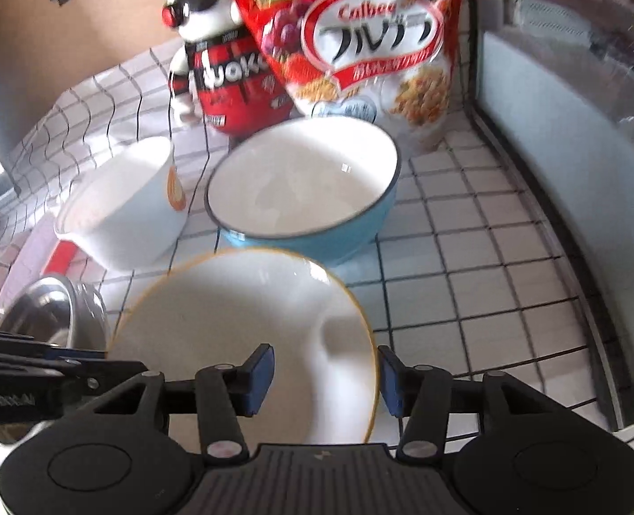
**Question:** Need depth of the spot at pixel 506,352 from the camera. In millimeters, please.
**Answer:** 184 mm

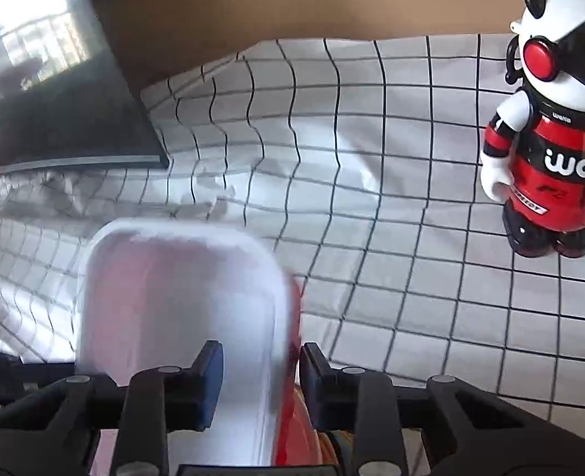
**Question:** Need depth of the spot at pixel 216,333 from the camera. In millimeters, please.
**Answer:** 164 mm

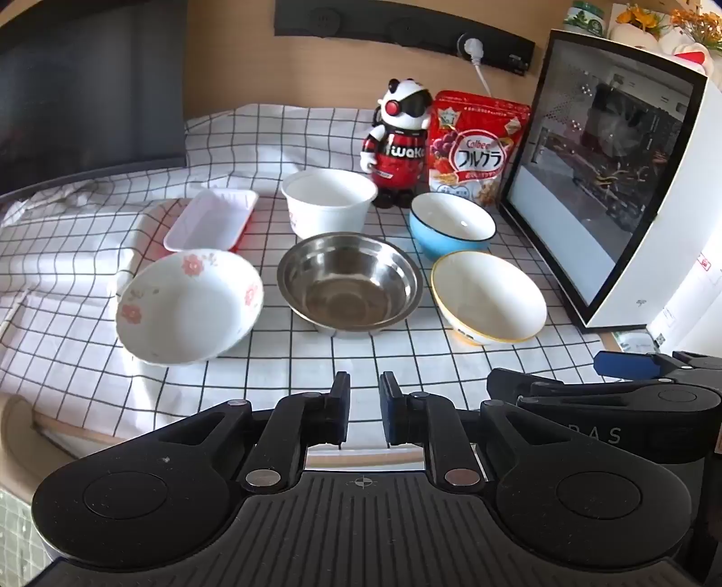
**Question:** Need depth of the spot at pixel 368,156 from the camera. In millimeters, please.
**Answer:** 545 mm

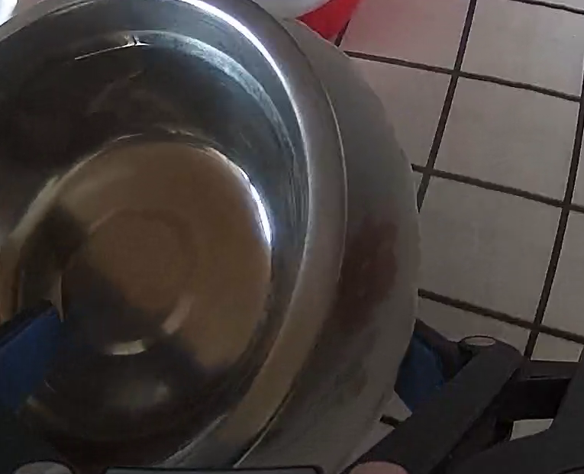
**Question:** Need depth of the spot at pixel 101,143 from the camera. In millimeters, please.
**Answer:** 151 mm

